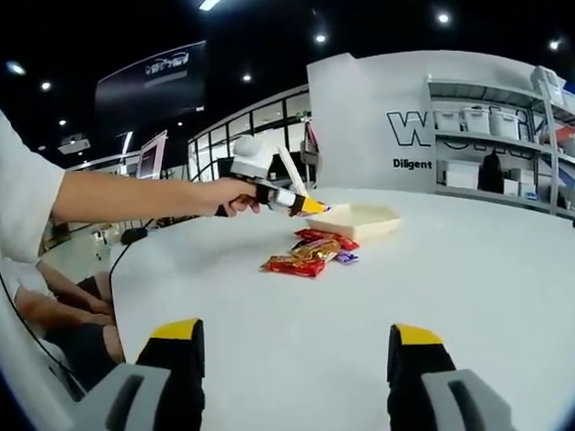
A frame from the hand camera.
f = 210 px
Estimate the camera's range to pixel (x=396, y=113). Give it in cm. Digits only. 220.2
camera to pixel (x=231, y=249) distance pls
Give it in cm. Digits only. 39.2
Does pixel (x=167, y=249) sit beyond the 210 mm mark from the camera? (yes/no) Yes
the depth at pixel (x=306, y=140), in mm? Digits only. 2685
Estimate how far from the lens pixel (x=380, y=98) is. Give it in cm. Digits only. 225.7
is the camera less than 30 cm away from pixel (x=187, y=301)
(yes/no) Yes
